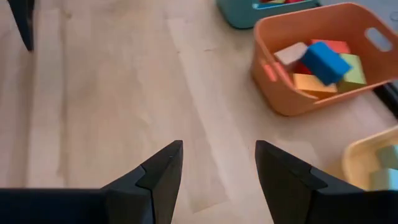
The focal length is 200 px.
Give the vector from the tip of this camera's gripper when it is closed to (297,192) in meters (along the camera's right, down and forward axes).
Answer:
(0.022, 0.008, -0.042)

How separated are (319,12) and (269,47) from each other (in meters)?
0.09

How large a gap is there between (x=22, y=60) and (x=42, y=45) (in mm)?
41

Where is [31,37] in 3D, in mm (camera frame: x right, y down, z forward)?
(-211, -95, 249)

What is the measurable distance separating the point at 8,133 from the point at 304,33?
0.47 meters

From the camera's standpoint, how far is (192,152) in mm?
276

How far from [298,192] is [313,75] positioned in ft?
0.96

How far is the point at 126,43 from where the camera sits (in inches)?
14.37

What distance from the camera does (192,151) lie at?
0.28 metres

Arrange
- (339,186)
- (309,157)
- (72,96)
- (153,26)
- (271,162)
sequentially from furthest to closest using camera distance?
(153,26) → (72,96) → (309,157) → (271,162) → (339,186)

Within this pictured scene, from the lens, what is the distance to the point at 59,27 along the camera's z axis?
376mm

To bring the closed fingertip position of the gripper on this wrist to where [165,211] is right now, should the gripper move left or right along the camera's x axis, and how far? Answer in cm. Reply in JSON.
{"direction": "left", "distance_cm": 2.4}

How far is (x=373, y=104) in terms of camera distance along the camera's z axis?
329mm

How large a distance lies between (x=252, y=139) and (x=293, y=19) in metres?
0.20

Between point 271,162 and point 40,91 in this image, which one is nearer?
point 271,162

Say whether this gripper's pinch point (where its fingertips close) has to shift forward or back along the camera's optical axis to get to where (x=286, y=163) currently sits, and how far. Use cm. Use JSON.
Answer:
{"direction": "back", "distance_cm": 3.3}

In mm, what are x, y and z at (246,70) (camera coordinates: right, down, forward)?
(79, -74, 349)

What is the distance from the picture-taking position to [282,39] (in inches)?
13.06

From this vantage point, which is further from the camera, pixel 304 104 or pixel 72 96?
pixel 72 96

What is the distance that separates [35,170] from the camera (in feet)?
0.83

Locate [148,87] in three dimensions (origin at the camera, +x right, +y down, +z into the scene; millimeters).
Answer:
(-83, -41, 322)

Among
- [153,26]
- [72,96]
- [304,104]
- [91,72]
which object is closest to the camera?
[304,104]

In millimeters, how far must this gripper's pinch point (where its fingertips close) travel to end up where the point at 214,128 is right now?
185

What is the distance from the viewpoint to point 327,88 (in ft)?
0.98

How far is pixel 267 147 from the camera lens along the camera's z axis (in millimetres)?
94

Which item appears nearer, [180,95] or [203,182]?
[203,182]

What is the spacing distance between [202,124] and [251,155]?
0.268 ft
